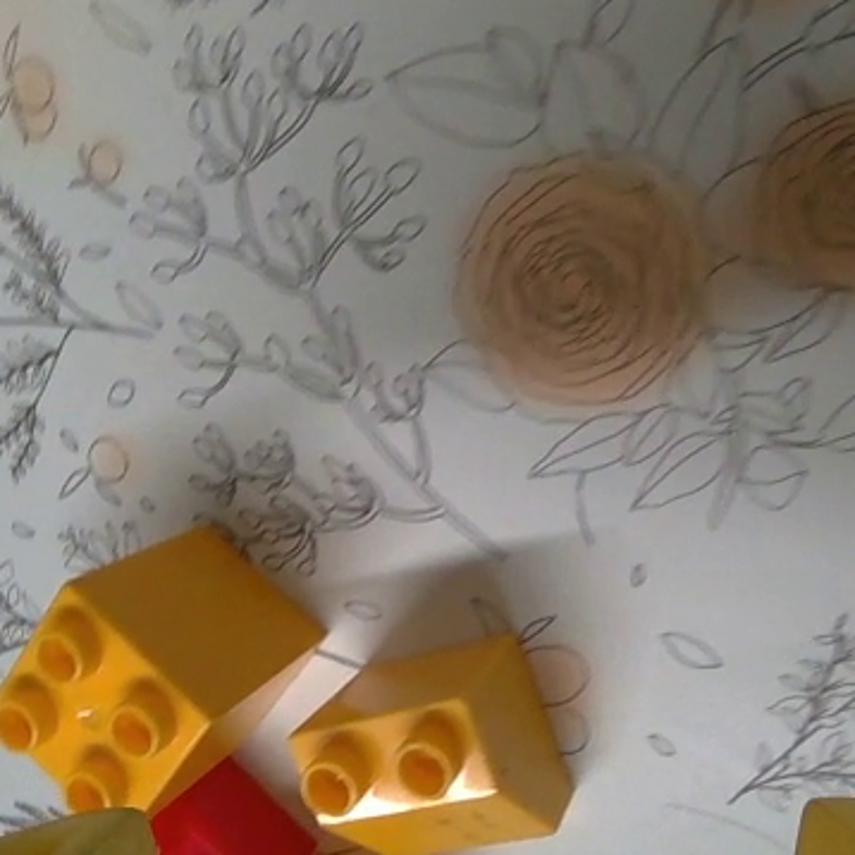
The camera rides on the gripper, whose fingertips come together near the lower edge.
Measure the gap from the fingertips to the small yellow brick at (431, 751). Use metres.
0.039 m

